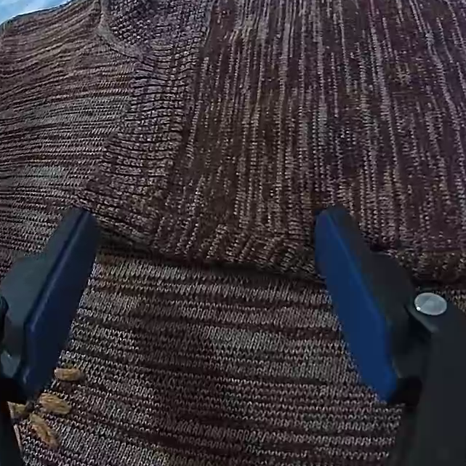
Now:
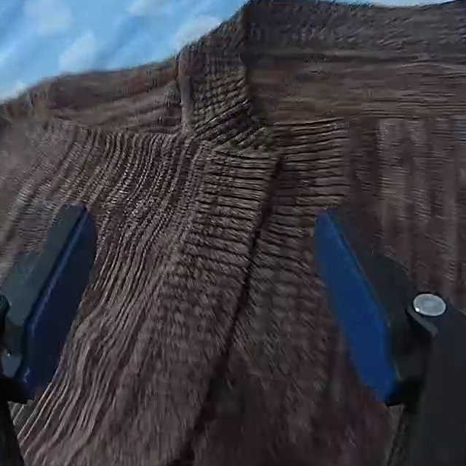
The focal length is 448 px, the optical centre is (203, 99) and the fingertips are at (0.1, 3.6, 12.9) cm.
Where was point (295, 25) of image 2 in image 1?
out of view
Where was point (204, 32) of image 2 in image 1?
out of view
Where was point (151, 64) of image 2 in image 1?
out of view
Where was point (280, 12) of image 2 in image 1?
out of view
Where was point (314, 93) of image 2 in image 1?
out of view
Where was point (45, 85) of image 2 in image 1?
[3, 24]
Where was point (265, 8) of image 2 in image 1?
out of view
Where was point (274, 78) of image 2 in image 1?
out of view
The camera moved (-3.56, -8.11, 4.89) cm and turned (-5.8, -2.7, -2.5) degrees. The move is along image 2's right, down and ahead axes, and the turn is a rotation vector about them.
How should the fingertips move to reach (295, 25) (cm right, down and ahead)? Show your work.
In image 1: out of view, so can't triangulate
Depth by eye: about 20.2 cm
Right of the camera: about 4.3 cm
Down from the camera: about -3.4 cm
From the fingertips = (right, down, depth) - fingertips = (4.3, -3.4, 20.2) - (0.1, 3.6, 12.9) = (4.2, -7.0, 7.3) cm
Between the fingers? no
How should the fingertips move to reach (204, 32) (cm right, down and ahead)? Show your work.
In image 1: out of view, so can't triangulate
Depth by eye: about 24.6 cm
Right of the camera = (x - centre x) * depth / focal length = (204 - 203) * 24.6 / 448 = 0.1 cm
Down from the camera = (y - centre y) * depth / focal length = (32 - 99) * 24.6 / 448 = -3.7 cm
From the fingertips = (right, down, depth) - fingertips = (0.1, -3.7, 24.6) - (0.1, 3.6, 12.9) = (0.0, -7.3, 11.7) cm
Between the fingers? no
